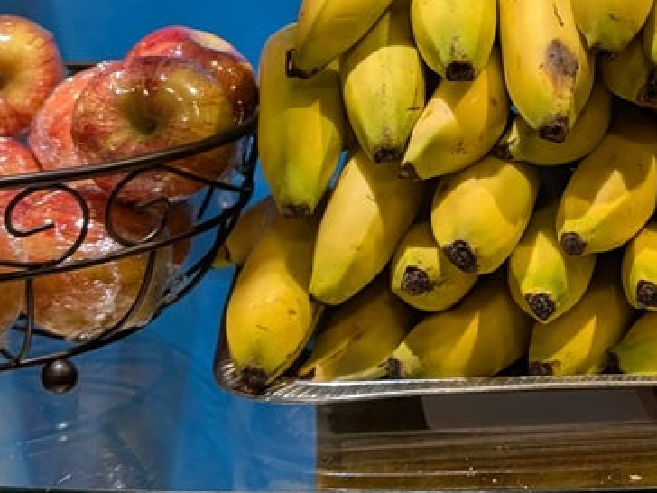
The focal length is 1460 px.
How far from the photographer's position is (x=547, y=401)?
0.70 m

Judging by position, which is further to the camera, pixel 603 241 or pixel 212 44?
pixel 212 44

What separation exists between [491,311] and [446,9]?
143mm

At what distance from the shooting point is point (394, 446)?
0.67 meters

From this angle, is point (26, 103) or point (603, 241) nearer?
point (603, 241)

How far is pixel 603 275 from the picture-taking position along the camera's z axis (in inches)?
27.4

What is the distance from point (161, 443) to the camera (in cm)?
72

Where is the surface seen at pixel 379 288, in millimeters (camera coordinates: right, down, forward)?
(25, 19, 704)

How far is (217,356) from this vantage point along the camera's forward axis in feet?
2.36

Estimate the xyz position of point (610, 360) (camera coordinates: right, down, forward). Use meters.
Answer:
(0.13, 0.05, 0.68)

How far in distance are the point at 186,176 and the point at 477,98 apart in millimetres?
152

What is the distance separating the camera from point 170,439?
0.73 metres

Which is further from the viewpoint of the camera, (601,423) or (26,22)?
(26,22)

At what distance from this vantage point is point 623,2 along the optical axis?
60cm

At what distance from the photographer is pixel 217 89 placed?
0.72 m

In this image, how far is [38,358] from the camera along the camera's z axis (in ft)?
2.35

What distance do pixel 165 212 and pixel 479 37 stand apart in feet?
0.61

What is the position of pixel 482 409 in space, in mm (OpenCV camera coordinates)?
(74, 77, 698)

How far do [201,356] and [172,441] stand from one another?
0.16m

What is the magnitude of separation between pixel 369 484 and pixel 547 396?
0.11 metres

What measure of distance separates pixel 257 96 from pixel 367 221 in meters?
0.12
